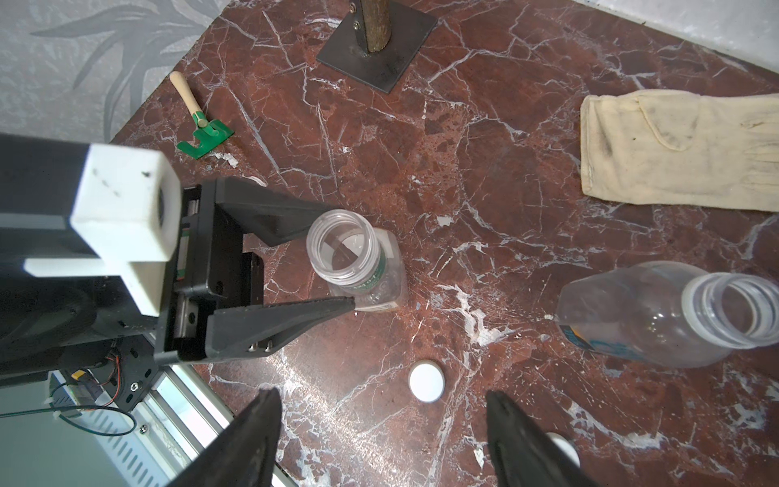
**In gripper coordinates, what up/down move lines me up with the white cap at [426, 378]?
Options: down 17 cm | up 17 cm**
down 17 cm

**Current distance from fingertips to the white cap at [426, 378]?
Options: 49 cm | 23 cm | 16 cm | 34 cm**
23 cm

